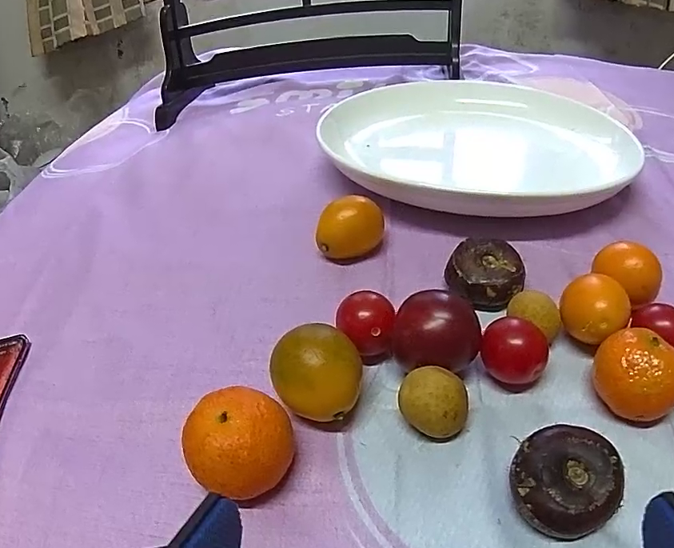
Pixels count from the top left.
camera range to point (x=527, y=220): 30.8 centimetres
camera range to point (x=356, y=337): 21.8 centimetres
camera range to point (x=481, y=26): 106.8 centimetres
camera range to point (x=548, y=390): 20.0 centimetres
camera range to point (x=141, y=78): 122.4 centimetres
camera range to point (x=665, y=140): 40.1 centimetres
